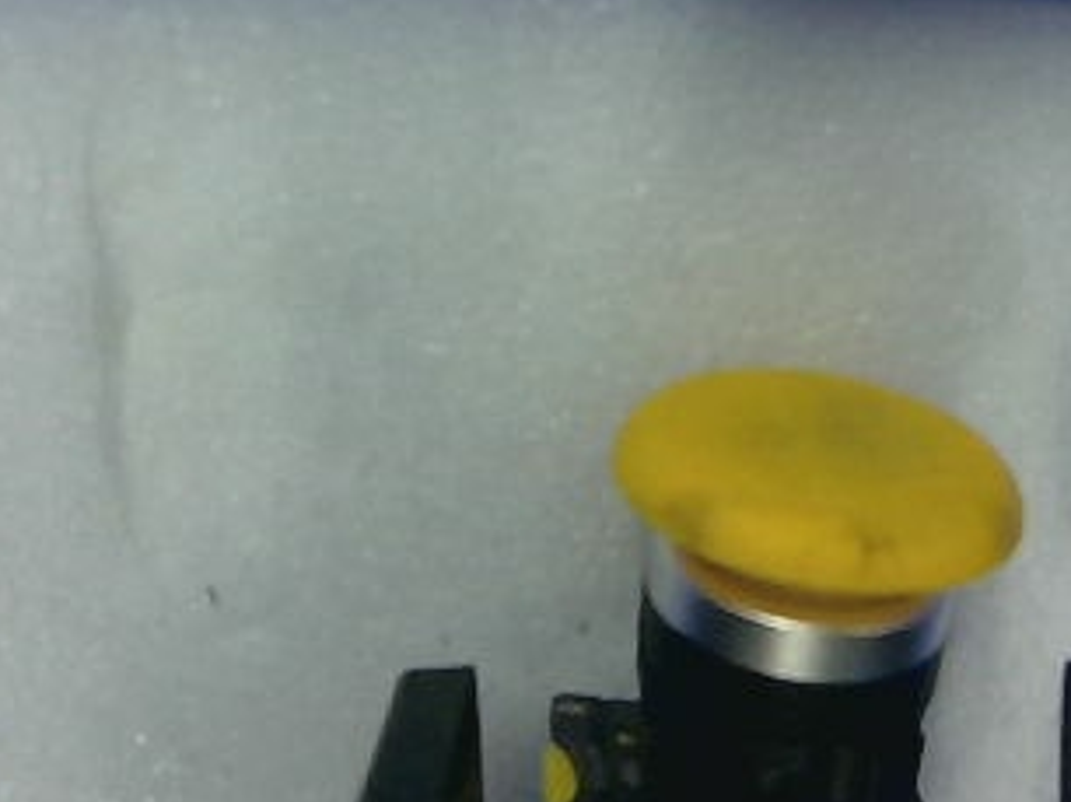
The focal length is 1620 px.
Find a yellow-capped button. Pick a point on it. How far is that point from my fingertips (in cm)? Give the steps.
Where the fingertips would meet: pixel (765, 753), depth ≈ 16.0 cm
Yellow-capped button: pixel (813, 481), depth ≈ 14.6 cm
Forward = object depth - fingertip depth = 14.6 - 16.0 = -1.4 cm
Right of the fingertips ≈ 0.3 cm
Down from the fingertips ≈ -3.0 cm
Distance = sqrt(forward^2 + right^2 + down^2) = sqrt((-1.4)^2 + 0.3^2 + (-3.0)^2) = 3.3 cm
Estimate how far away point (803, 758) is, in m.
0.149
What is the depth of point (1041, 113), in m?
0.169
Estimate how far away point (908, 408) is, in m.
0.162
